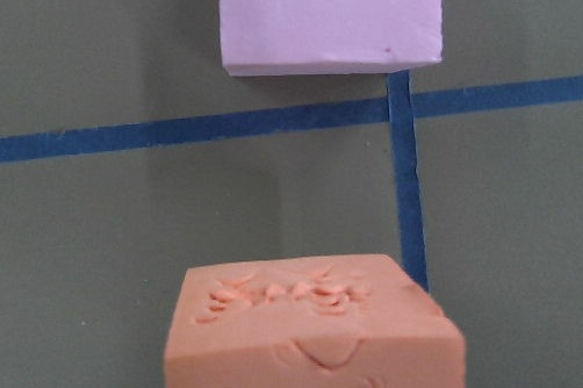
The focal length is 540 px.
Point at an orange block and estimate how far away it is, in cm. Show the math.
Position in the image: (315, 340)
Edge pixels: (168, 336), (461, 336)
Apparent span = 461 - 168 = 293 px
Actual span ≈ 6.2 cm
Distance from the camera = focal length * actual span / apparent span = 540 * 6.2 / 293 = 11.4 cm
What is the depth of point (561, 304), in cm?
22.0
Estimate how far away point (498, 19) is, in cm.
21.1
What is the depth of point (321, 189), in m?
0.212
